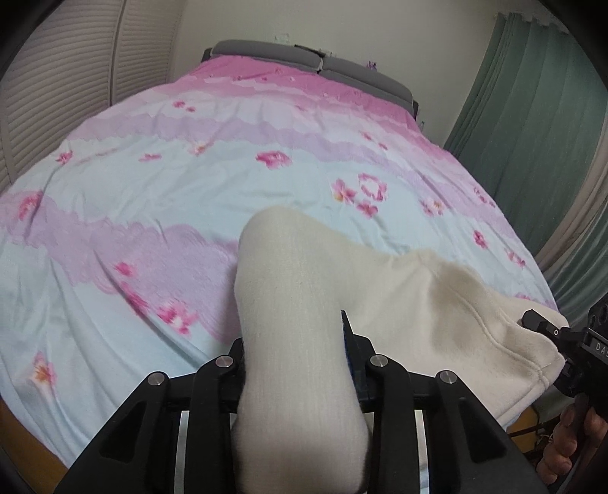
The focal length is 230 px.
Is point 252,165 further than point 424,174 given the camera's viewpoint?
No

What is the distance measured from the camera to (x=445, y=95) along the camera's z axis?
159.5cm

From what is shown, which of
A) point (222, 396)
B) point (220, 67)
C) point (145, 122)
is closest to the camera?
point (222, 396)

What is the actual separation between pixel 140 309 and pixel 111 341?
0.043 m

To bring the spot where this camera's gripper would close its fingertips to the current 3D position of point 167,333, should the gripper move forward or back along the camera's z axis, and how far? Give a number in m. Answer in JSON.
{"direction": "forward", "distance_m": 0.045}

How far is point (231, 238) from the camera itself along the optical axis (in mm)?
290

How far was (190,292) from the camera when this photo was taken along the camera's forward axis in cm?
22.5

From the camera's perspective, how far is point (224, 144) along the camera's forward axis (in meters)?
0.429

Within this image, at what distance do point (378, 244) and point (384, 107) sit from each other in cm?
137.2

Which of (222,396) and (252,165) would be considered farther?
(252,165)

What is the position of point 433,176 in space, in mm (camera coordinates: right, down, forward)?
(427, -264, 628)

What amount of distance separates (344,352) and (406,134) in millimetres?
1181

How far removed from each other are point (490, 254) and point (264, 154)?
2.012 ft

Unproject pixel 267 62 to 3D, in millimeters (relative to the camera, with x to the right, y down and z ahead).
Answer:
(-222, -1303, 1136)

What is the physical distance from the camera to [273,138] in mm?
471

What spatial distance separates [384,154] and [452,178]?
0.342 m

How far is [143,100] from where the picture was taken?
554mm

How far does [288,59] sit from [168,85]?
107.5cm

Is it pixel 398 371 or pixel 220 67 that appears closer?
pixel 398 371

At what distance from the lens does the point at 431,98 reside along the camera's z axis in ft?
5.458

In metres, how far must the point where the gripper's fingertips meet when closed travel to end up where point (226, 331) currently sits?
0.115

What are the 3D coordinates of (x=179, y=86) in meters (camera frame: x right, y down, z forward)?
(-0.557, -0.788, 0.744)

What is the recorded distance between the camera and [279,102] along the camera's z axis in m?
0.647

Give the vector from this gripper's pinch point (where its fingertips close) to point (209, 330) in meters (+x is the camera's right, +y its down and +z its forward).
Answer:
(-0.088, 0.035, 0.075)

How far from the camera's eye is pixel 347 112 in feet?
2.816

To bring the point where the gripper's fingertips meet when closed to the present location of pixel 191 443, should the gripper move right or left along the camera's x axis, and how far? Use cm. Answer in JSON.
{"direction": "left", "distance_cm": 2.8}

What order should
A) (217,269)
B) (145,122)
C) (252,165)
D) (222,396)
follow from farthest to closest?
(145,122), (252,165), (217,269), (222,396)
